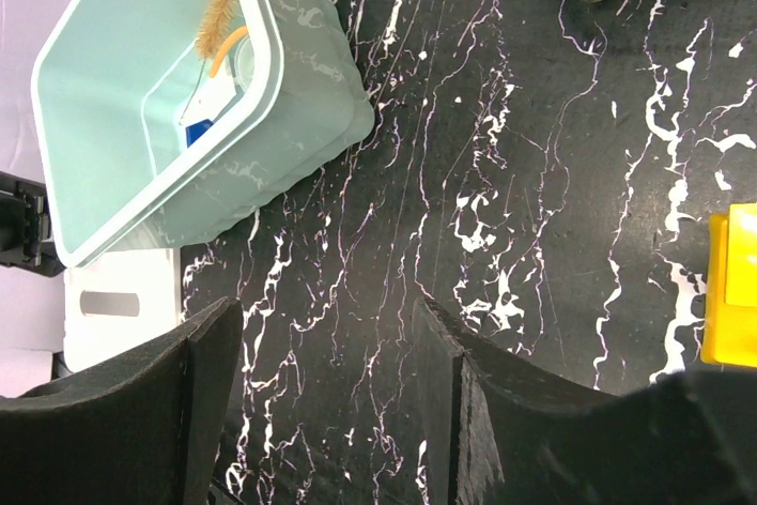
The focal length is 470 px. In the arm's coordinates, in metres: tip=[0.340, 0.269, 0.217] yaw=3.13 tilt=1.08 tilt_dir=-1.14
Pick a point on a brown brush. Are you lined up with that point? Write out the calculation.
Brown brush: pixel (219, 12)
Spot straight below the gripper: (524, 290)
Gap right in the image ≈ -0.233 m
Gap up in the image ≈ 0.245 m
Image right, in the arm's axes = (cos(yaw), sin(yaw)) = (cos(3.13), sin(3.13)) = (-1.000, 0.012)
Image up, in the arm's axes = (-sin(yaw), cos(yaw)) = (-0.012, -1.000)
Move = gap right × image right + gap up × image up = -0.233 × (-1.000, 0.012) + 0.245 × (-0.012, -1.000) = (0.230, -0.248) m
Target = tip + move = (0.340, 0.269) + (0.230, -0.248) = (0.570, 0.021) m
Distance to move = √(0.230² + (-0.248)²) = 0.338 m
Lined up (within 0.02 m)? 0.338 ≥ 0.02, so no
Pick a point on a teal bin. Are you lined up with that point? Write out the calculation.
Teal bin: pixel (148, 192)
Spot straight below the gripper: (524, 290)
Gap right in the image ≈ -0.202 m
Gap up in the image ≈ 0.070 m
Image right, in the arm's axes = (cos(yaw), sin(yaw)) = (cos(3.13), sin(3.13)) = (-1.000, 0.012)
Image up, in the arm's axes = (-sin(yaw), cos(yaw)) = (-0.012, -1.000)
Move = gap right × image right + gap up × image up = -0.202 × (-1.000, 0.012) + 0.070 × (-0.012, -1.000) = (0.201, -0.072) m
Target = tip + move = (0.340, 0.269) + (0.201, -0.072) = (0.541, 0.197) m
Distance to move = √(0.201² + (-0.072)²) = 0.214 m
Lined up (within 0.02 m)? 0.214 ≥ 0.02, so no
